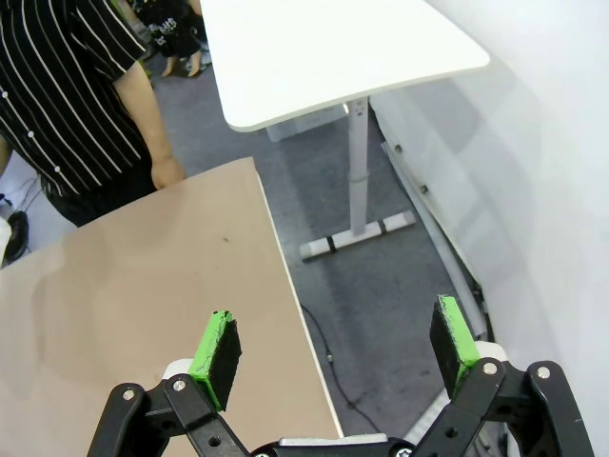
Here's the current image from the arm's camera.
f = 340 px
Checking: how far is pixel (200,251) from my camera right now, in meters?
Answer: Close to 0.527 meters.
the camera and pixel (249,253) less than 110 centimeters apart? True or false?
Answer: true
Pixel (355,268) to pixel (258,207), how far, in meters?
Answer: About 0.958 meters apart.
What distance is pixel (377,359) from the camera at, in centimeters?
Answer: Maybe 125.4 centimeters.
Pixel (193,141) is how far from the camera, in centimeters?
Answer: 193.5 centimeters or so.
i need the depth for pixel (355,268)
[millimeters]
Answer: I'd estimate 1454 millimeters.
